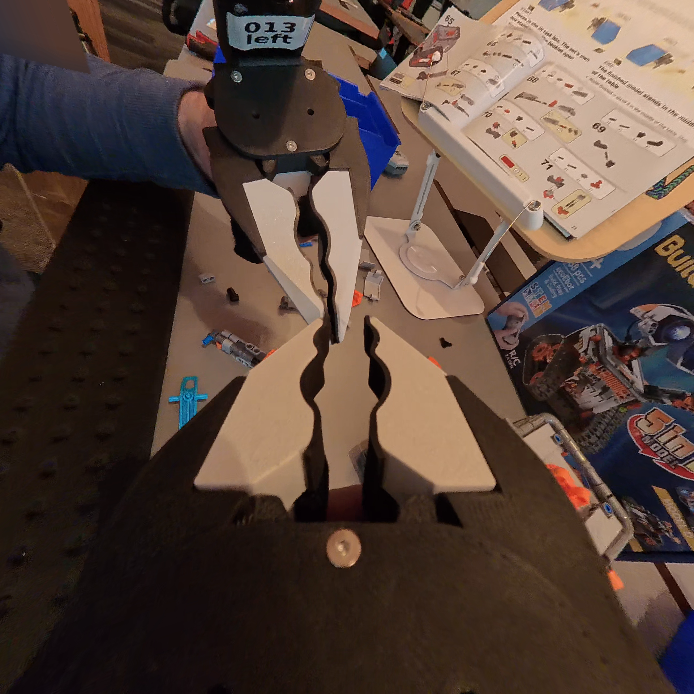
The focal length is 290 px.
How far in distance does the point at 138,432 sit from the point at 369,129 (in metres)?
0.643

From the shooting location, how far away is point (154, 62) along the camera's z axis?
2142 millimetres

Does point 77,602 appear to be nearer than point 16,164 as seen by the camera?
Yes

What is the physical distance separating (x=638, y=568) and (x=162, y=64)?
3.426 m

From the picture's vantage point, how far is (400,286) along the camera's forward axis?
0.436 meters

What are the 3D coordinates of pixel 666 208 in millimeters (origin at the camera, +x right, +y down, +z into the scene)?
(301, -131, 275)

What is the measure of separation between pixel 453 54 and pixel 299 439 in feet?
1.711

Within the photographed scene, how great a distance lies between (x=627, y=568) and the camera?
1.012 ft

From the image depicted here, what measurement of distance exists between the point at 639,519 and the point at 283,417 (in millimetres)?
370

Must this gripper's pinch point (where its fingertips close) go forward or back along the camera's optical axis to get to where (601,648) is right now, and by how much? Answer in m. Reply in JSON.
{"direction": "back", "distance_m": 0.113}

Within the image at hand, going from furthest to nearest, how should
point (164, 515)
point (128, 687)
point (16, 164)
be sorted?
point (16, 164) > point (164, 515) > point (128, 687)

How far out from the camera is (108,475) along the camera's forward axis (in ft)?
0.617

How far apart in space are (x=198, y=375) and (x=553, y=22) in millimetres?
556

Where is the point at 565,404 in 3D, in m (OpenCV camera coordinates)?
(0.254, 0.067, 0.339)

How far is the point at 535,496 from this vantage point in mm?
61

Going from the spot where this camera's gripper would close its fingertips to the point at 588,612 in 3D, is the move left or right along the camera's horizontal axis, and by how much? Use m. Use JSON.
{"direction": "right", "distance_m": 0.037}

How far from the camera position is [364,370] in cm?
33.1

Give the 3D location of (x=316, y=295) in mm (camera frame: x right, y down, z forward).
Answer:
(-18, -31, 172)

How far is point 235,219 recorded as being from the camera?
0.528ft

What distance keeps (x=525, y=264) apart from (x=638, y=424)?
0.462 meters

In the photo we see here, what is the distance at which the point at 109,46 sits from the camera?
80.29 inches

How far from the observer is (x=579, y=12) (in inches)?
13.08

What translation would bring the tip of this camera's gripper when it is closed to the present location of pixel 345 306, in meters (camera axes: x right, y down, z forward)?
(-0.002, -0.010, 0.028)

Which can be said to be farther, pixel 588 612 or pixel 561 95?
pixel 561 95

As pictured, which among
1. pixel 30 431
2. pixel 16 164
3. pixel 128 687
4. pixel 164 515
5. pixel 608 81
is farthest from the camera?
pixel 608 81

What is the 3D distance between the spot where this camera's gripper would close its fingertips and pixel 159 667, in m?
0.130
